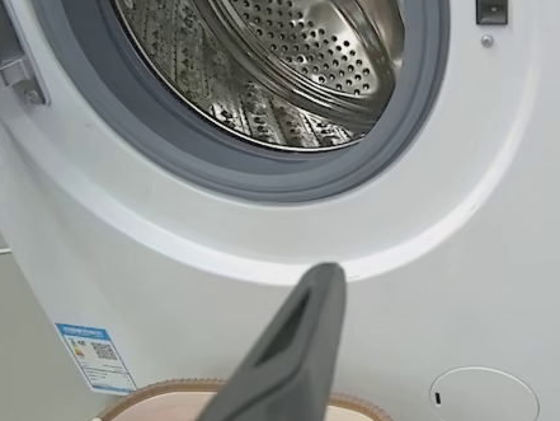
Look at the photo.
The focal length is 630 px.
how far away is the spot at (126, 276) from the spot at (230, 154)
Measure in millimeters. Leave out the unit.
177
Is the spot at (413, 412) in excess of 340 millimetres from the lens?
yes
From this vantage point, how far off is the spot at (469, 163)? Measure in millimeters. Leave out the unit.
489
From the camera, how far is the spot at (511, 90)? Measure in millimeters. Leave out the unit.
444
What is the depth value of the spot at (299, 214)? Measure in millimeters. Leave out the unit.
588
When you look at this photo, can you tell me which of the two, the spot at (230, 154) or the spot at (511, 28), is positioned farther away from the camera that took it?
spot at (230, 154)
